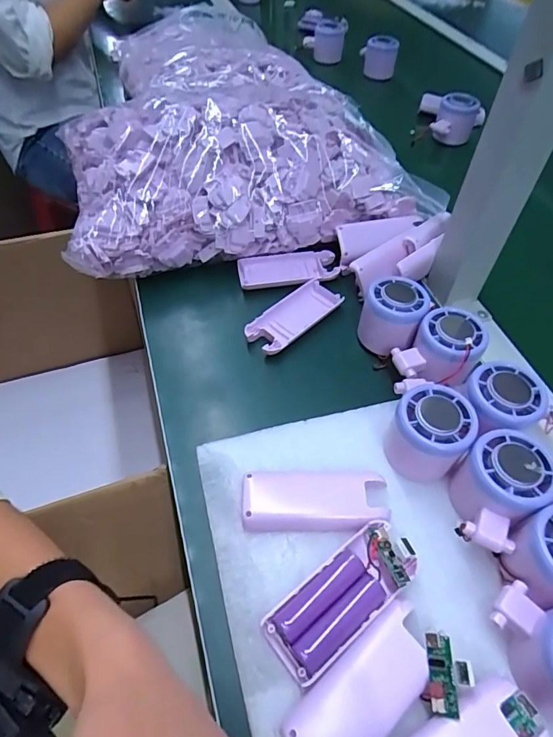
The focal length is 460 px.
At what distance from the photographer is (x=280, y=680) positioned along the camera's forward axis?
0.902ft

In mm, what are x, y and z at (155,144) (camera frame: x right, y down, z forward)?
(-120, -222, 455)

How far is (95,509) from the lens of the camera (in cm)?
44.6

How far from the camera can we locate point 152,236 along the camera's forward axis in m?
0.456

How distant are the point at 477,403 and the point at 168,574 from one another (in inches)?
13.94

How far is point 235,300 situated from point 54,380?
1.729 feet

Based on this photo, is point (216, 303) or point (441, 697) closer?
point (441, 697)

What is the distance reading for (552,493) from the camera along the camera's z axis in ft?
0.953

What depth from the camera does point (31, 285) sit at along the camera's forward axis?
0.736 metres

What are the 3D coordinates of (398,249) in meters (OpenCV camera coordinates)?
(0.124, -0.121, 0.467)

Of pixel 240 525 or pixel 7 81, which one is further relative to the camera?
pixel 7 81

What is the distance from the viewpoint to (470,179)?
1.288ft

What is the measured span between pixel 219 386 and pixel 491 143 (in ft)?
0.978

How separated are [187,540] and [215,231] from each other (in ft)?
0.983

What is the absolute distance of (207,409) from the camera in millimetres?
393

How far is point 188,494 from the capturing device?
1.141ft

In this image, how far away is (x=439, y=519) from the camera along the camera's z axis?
13.19 inches

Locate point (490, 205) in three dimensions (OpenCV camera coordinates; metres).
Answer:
(0.185, -0.141, 0.398)

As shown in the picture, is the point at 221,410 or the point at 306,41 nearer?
the point at 221,410

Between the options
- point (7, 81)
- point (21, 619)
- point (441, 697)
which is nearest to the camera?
point (21, 619)

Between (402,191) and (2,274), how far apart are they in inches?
23.16

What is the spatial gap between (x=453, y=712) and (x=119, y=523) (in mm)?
331

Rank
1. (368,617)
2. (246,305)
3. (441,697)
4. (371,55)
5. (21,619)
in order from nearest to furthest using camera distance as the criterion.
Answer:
(21,619)
(441,697)
(368,617)
(246,305)
(371,55)
